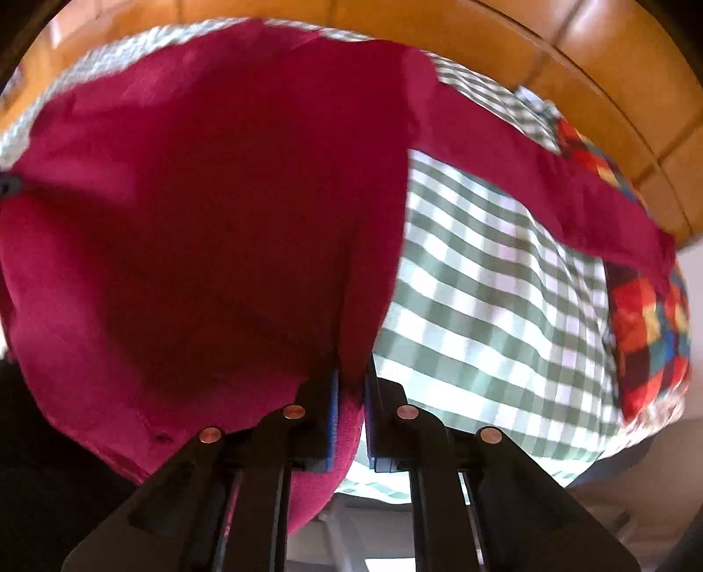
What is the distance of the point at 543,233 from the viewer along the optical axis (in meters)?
0.20

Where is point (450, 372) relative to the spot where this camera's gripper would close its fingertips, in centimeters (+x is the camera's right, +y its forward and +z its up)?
(5.3, 0.9, -0.6)

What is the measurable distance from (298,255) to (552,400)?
0.662 ft

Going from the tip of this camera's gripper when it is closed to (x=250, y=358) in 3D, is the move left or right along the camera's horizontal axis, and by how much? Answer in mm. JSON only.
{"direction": "left", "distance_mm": 50}

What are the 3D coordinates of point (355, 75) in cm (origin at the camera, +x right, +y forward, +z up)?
(0.4, 20.1, 21.4)

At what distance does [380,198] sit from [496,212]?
0.369ft

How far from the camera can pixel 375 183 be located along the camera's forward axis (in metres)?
0.16

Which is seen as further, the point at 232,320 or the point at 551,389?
the point at 551,389

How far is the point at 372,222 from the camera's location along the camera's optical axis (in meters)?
0.15

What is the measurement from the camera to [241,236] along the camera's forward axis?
0.14 m

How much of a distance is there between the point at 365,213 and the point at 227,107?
5.98 inches

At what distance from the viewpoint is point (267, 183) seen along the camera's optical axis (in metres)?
0.15

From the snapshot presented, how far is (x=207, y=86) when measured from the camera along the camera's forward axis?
0.565ft

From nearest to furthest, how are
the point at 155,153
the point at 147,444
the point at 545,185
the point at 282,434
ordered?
the point at 282,434 < the point at 147,444 < the point at 155,153 < the point at 545,185

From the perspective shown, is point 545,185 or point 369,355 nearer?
point 369,355

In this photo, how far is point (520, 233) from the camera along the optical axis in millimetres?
190

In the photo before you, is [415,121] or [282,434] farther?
[415,121]

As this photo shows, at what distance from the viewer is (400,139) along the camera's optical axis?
6.92 inches

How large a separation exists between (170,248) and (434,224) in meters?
0.17

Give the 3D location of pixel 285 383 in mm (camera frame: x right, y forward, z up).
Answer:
(-31, 120, -42)

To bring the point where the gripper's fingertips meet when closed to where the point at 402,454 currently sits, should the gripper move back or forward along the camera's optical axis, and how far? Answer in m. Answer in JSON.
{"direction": "back", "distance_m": 0.064}

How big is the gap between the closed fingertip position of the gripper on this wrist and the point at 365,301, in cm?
3.4

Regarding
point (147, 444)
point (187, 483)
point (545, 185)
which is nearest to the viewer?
point (187, 483)

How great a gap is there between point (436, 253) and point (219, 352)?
0.14 metres

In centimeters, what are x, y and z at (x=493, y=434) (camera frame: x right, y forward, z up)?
(4.1, 6.3, -4.1)

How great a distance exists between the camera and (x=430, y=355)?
139 mm
